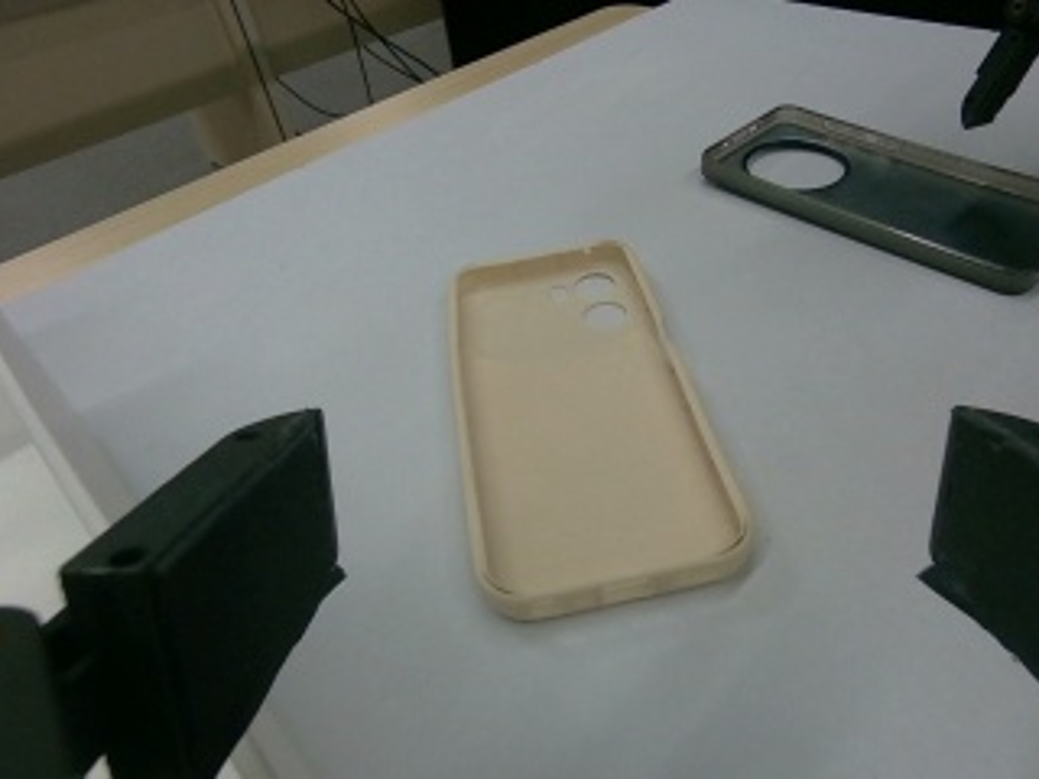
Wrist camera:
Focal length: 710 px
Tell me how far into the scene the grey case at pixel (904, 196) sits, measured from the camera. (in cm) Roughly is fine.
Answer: 33 cm
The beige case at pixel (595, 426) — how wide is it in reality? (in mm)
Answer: 83 mm
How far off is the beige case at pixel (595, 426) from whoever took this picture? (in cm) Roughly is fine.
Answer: 25 cm
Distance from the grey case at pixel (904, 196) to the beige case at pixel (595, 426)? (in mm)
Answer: 202 mm
